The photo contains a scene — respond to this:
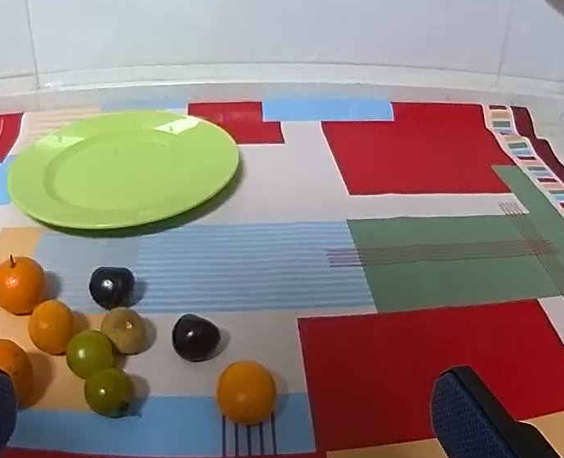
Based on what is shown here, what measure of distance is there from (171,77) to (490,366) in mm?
458

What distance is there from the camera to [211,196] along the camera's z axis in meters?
0.407

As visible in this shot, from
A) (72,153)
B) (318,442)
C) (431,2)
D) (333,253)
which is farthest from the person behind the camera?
(431,2)

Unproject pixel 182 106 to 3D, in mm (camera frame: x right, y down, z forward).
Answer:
(-113, -141, 560)

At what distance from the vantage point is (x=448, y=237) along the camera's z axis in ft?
1.331

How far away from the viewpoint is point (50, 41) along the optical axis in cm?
51.7

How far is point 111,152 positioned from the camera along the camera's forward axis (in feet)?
1.597

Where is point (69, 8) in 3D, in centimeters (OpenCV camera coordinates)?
(-23.7, -25.3, 49.8)

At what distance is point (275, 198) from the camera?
44.0 cm

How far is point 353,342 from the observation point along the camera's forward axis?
0.310m

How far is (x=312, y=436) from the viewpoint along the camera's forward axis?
0.254 meters

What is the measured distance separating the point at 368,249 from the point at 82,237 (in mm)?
227

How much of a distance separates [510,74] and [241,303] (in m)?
0.497

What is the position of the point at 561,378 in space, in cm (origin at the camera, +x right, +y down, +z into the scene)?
(18.8, 9.8, 28.7)

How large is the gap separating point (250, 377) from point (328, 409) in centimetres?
5.2

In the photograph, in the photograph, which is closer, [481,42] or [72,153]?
[72,153]

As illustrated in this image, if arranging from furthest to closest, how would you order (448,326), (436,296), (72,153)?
(72,153) > (436,296) > (448,326)

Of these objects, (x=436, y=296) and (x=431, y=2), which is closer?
(x=436, y=296)

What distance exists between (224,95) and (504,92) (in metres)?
0.364

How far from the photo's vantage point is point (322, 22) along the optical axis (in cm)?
54.4

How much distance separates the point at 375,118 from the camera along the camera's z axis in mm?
573

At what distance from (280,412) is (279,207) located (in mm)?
203

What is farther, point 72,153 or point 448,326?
point 72,153
